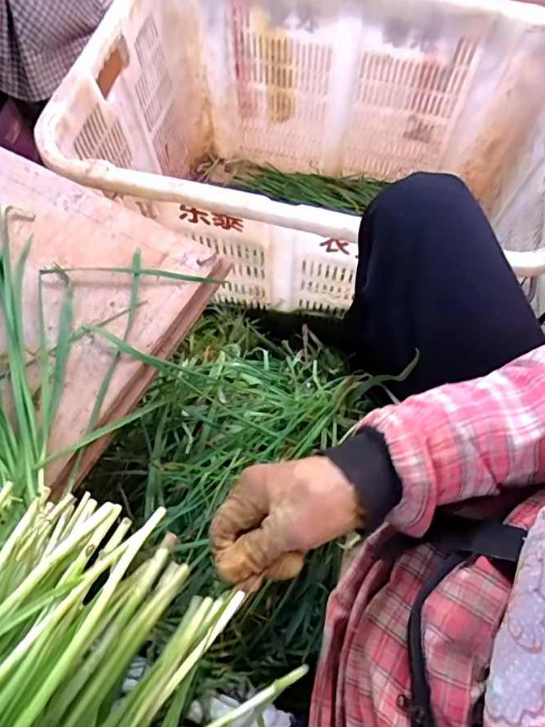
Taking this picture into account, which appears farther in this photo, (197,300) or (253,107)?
(253,107)

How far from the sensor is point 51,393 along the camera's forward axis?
43.7 cm

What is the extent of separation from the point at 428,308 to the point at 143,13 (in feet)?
2.184

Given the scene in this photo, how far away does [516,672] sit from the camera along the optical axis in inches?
8.71

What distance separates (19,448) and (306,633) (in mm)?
393

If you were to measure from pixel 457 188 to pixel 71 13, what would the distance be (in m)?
0.740

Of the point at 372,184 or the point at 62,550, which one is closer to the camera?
the point at 62,550

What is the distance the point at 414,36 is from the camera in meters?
0.795

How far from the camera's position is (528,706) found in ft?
0.686

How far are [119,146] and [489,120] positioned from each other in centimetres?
62.4

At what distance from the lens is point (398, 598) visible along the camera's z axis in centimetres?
34.8

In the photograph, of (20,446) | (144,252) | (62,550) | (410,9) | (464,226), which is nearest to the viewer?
(62,550)

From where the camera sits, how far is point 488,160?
89.8cm

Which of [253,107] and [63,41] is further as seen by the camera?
[253,107]

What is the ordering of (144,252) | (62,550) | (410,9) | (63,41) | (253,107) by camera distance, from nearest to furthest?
(62,550) → (144,252) → (410,9) → (63,41) → (253,107)

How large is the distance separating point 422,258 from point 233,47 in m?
0.647

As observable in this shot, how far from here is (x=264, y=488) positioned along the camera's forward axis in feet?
0.982

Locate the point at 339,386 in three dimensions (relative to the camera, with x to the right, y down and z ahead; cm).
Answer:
(7.2, 2.6, 52.4)

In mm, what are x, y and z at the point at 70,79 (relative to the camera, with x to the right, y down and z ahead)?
(-270, -378, 681)

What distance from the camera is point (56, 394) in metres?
0.440

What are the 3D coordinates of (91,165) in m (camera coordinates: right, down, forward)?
(-0.218, -0.236, 0.604)

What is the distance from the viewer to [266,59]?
0.892 meters

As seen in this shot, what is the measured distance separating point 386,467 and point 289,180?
2.747ft
